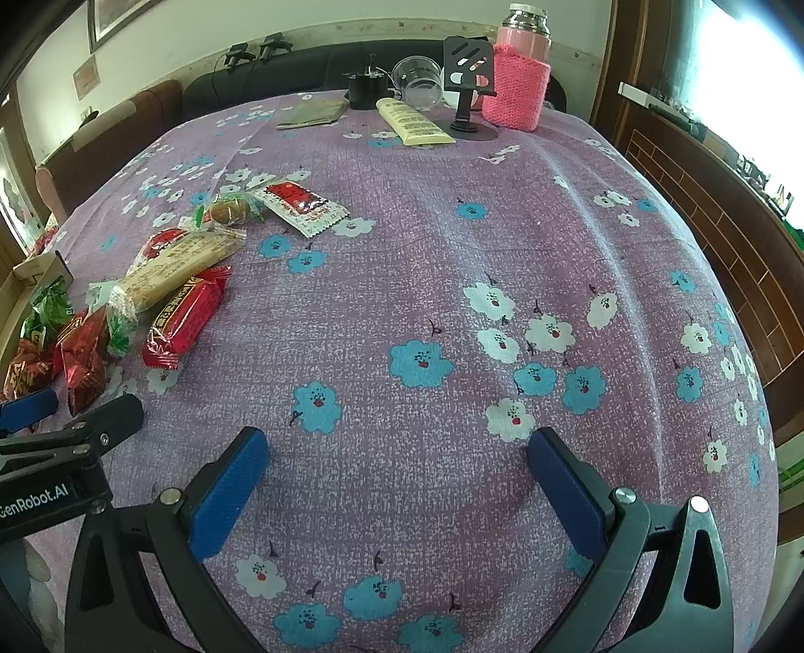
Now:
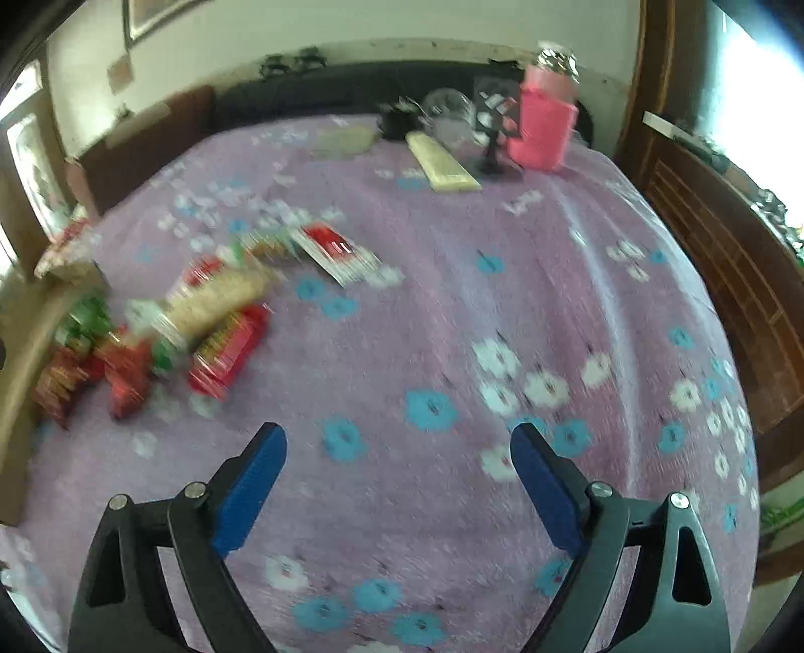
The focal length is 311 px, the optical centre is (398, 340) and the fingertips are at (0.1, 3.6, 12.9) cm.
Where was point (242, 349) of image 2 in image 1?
[200, 315]
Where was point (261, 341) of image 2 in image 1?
[221, 304]
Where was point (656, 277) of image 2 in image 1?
[647, 223]
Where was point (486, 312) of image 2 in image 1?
[473, 256]
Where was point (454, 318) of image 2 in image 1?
[438, 262]
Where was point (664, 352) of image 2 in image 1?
[667, 295]
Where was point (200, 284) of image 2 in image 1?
[157, 253]
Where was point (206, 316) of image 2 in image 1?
[162, 284]
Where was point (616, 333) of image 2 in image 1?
[617, 273]
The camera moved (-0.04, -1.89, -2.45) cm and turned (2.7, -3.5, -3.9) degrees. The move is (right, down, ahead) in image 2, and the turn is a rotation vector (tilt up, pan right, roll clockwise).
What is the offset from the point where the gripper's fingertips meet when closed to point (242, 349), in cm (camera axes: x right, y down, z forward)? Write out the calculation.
In image 1: (200, 315)
Lens distortion: too large to triangulate
Depth ≈ 16.4 cm
Right of the camera ≈ -9.1 cm
Down from the camera ≈ 0.6 cm
Offset = (right, down, depth) - fingertips = (-9.1, 0.6, 16.4) - (0.1, 3.6, 12.9) = (-9.2, -3.0, 3.5) cm
If I closed now, would that point be between the fingertips? no
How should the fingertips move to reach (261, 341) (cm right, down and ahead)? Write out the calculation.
In image 1: (221, 304)
Lens distortion: too large to triangulate
Depth ≈ 18.1 cm
Right of the camera ≈ -8.6 cm
Down from the camera ≈ 0.1 cm
Offset = (right, down, depth) - fingertips = (-8.6, 0.1, 18.1) - (0.1, 3.6, 12.9) = (-8.7, -3.5, 5.2) cm
If I closed now, would that point be between the fingertips? no
